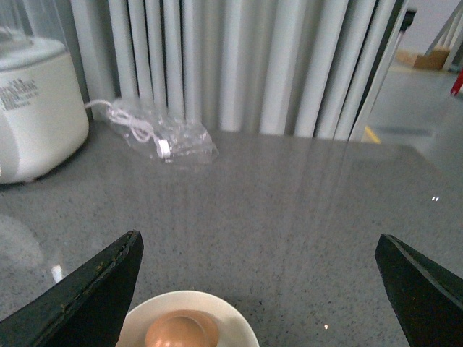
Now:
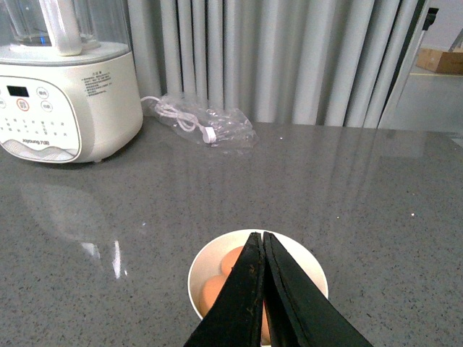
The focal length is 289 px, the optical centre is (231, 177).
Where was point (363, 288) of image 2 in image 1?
out of view
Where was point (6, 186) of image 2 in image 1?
out of view
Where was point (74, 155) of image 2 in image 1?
out of view
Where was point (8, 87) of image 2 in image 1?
out of view
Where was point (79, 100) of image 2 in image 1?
out of view
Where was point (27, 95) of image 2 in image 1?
out of view
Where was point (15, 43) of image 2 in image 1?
out of view
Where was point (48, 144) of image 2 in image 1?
out of view
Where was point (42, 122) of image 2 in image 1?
out of view
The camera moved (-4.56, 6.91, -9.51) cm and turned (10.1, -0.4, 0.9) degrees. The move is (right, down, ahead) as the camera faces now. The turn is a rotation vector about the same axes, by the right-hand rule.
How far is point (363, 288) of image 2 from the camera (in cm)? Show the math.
Same point in image 1: out of view, so can't triangulate
Estimated depth: about 29.5 cm
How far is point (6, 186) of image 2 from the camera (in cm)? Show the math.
Same point in image 1: out of view, so can't triangulate
Estimated depth: about 43.8 cm
